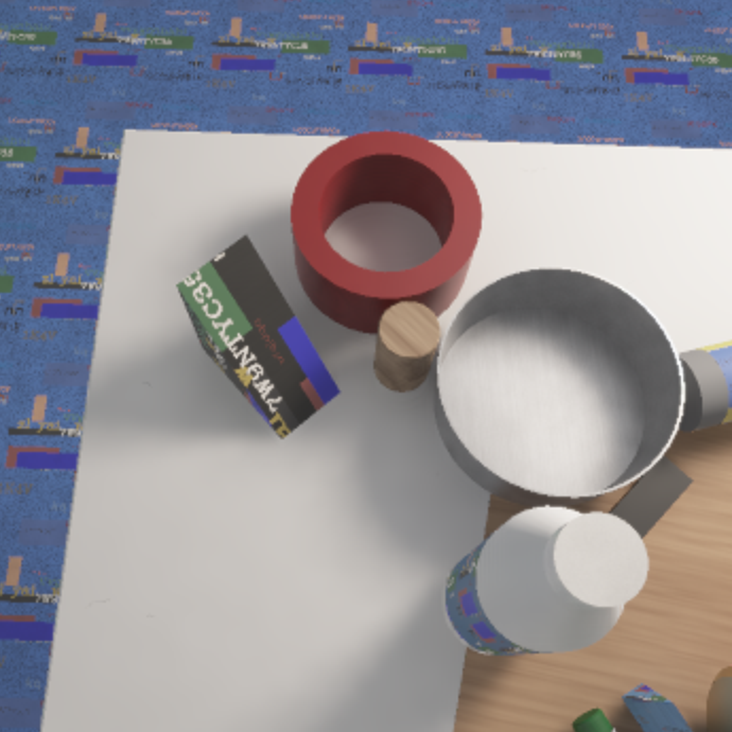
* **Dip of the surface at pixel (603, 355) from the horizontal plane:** 0°
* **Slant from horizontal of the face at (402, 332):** 0°
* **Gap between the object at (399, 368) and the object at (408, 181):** 0.5 centimeters
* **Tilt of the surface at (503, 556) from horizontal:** 67°
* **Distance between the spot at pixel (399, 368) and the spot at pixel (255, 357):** 7.8 centimeters
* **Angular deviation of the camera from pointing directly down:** 22°
